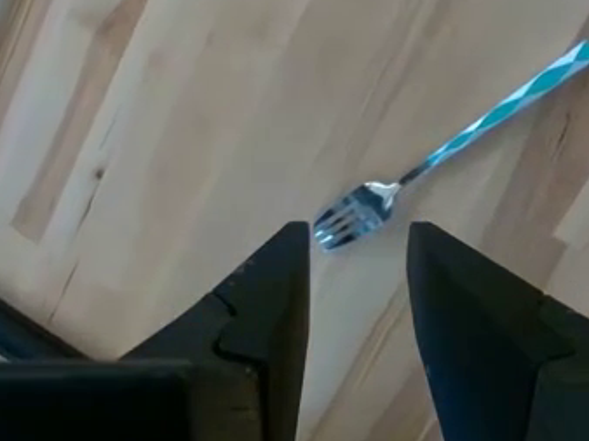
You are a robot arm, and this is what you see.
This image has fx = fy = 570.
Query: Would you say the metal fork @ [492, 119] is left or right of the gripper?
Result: right
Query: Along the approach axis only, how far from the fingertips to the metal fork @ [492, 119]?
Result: 19.2 cm
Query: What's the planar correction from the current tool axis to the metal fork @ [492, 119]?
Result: right by 8.2 cm, down by 3.0 cm
